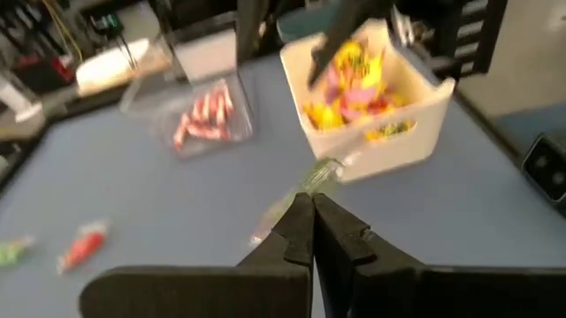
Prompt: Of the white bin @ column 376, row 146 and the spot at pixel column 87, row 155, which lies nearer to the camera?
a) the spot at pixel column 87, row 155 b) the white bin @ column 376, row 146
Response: b) the white bin @ column 376, row 146

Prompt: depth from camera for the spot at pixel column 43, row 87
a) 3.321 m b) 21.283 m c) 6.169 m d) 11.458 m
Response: a) 3.321 m

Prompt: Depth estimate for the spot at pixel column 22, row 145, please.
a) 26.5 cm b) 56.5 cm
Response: b) 56.5 cm

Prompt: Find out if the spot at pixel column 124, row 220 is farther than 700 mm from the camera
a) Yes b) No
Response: b) No

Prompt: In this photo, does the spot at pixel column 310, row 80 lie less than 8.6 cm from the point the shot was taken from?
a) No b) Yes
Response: a) No

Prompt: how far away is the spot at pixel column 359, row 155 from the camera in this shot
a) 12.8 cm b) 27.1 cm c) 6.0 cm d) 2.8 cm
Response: b) 27.1 cm

